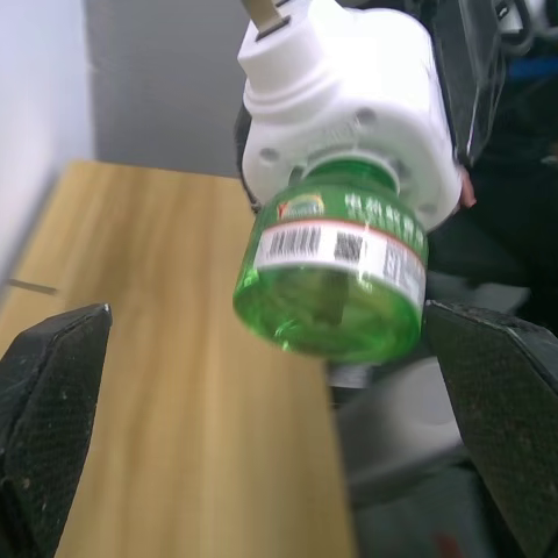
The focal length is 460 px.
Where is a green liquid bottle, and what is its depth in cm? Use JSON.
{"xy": [329, 273], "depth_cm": 8.9}
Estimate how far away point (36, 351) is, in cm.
7.1
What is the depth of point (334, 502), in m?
0.317
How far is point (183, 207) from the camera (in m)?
0.546
